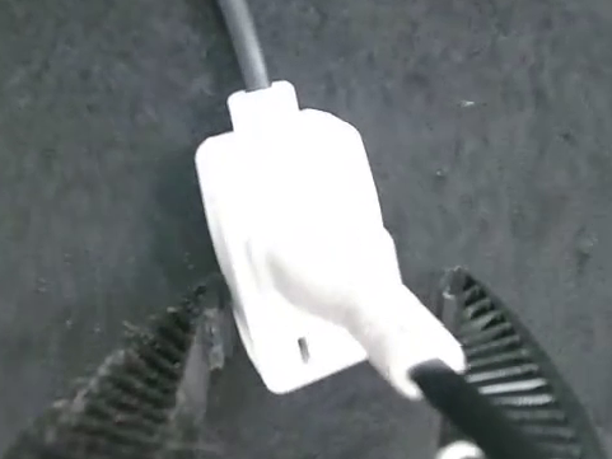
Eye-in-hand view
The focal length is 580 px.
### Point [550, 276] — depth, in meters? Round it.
0.15

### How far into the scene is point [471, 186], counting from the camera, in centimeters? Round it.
13

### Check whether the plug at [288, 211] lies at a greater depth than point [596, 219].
no

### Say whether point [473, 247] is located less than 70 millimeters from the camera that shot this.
no

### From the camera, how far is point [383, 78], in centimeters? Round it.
12

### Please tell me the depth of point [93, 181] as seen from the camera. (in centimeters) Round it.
11

